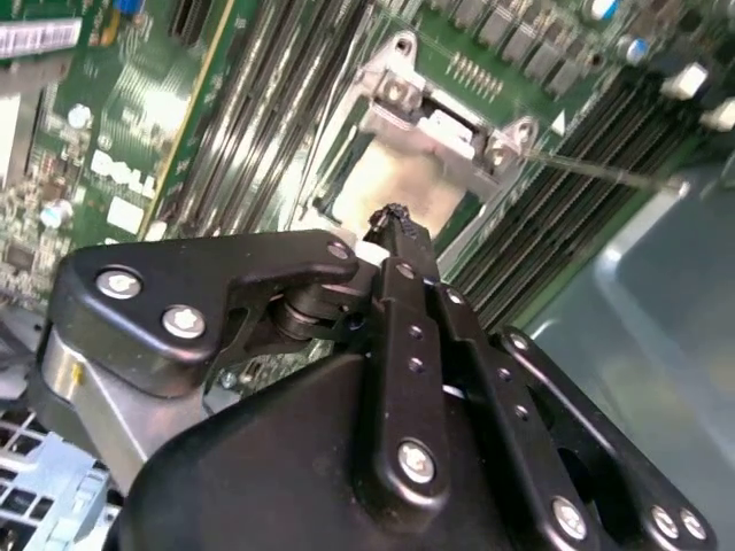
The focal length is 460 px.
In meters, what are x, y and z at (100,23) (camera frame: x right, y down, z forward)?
(-0.084, -0.078, 0.142)

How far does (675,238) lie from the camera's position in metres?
0.175

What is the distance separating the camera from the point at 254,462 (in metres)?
0.062

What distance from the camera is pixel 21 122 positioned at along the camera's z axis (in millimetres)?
169

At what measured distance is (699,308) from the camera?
15.2cm

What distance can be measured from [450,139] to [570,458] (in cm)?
11.4

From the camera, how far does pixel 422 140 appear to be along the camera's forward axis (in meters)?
0.168

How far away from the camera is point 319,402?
0.253ft

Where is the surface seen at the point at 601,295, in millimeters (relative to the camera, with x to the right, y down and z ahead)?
(100, 10, 192)

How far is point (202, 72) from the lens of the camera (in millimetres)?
135

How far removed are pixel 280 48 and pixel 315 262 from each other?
0.092m

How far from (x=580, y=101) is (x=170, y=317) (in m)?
0.164

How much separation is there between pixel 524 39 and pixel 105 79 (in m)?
0.151

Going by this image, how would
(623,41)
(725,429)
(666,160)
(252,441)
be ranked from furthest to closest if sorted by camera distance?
(666,160) → (623,41) → (725,429) → (252,441)

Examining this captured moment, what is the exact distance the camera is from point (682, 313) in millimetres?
157

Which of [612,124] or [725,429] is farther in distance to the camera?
[612,124]

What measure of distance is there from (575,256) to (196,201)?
164 mm

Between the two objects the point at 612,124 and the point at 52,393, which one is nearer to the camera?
the point at 52,393

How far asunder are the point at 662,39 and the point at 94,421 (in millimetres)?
200

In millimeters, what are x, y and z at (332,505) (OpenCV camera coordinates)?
(-5, 32, 61)

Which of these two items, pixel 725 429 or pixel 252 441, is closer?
pixel 252 441

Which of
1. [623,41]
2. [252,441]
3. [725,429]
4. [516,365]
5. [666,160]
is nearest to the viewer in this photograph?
[252,441]

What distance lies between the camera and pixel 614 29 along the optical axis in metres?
0.156
